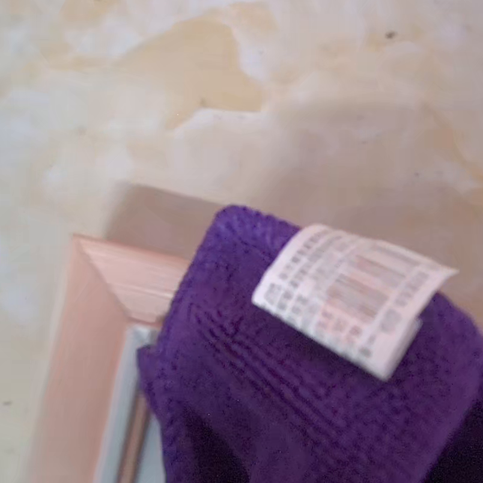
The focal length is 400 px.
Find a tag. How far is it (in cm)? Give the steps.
Location: (346, 286)
Edge pixels: (284, 246), (419, 326)
Apparent size = sqrt((419 - 284)**2 + (326 - 246)**2) = 157 px
Real size ~ 2.7 cm
Distance from the camera = focal length * real size / apparent size = 400 * 2.7 / 157 = 6.9 cm
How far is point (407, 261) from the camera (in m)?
0.069
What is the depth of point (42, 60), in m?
0.119
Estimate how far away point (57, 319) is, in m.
0.114
